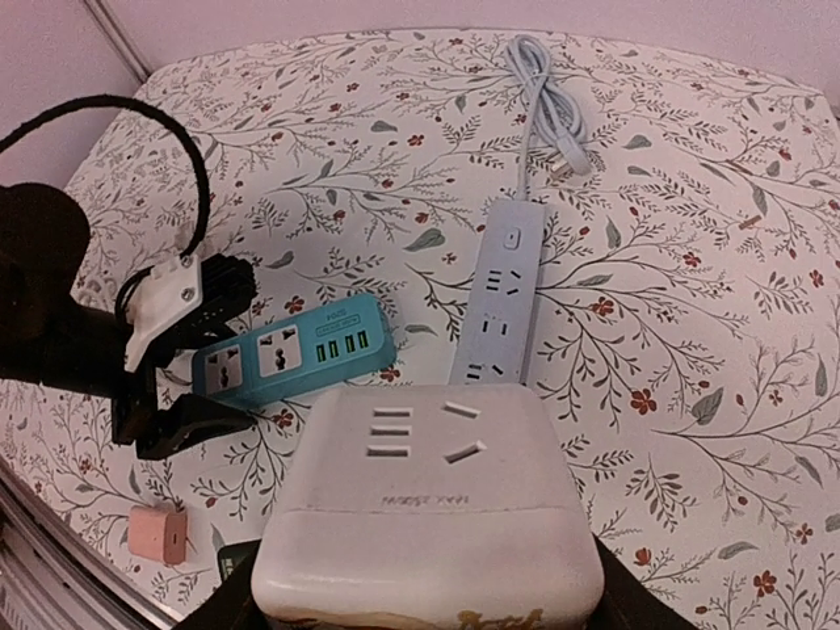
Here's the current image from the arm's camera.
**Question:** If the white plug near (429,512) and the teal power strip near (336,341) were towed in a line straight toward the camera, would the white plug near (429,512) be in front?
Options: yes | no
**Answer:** yes

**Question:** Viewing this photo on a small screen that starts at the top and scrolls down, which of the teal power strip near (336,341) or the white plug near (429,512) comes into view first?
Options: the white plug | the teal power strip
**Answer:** the teal power strip

